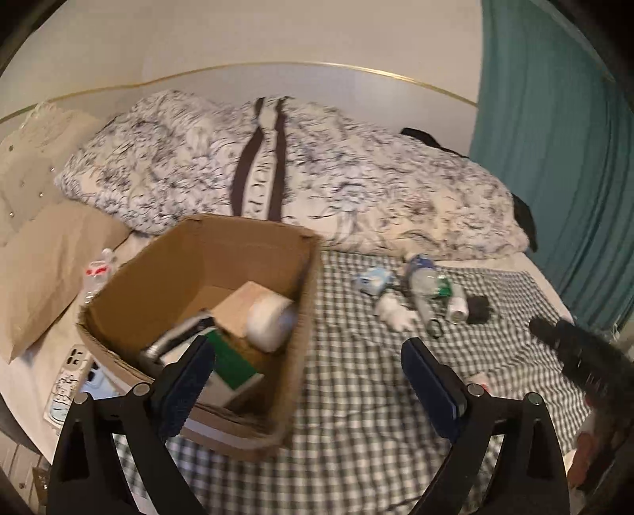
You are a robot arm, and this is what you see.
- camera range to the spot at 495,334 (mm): 366
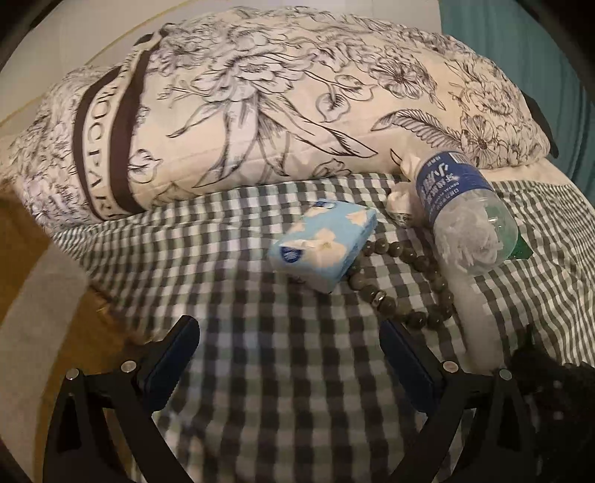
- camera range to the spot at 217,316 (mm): 138
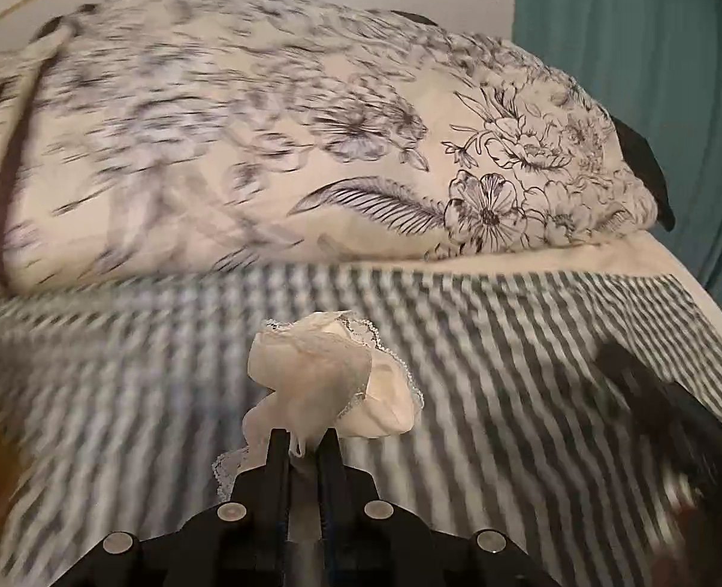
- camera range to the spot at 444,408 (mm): 209
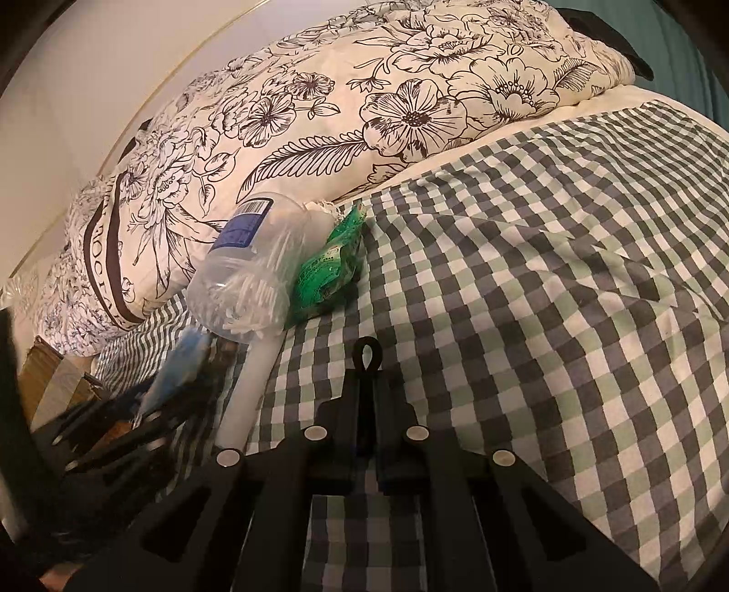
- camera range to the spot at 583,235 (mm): 103
